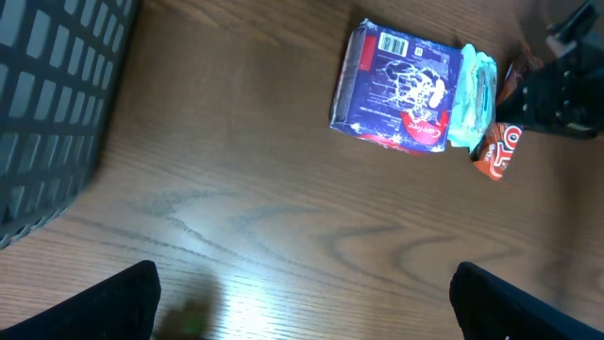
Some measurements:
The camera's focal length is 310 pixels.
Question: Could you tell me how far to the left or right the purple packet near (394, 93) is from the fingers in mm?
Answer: 98 mm right

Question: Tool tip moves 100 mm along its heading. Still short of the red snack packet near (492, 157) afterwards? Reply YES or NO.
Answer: YES

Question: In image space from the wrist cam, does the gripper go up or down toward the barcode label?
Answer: Up

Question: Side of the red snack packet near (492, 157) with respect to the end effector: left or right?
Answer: Right

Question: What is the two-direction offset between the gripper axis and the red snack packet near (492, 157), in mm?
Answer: 246 mm right; 87 mm down

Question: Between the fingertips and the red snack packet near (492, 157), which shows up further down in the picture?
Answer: The fingertips

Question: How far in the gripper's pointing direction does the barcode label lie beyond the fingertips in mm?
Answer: About 283 mm

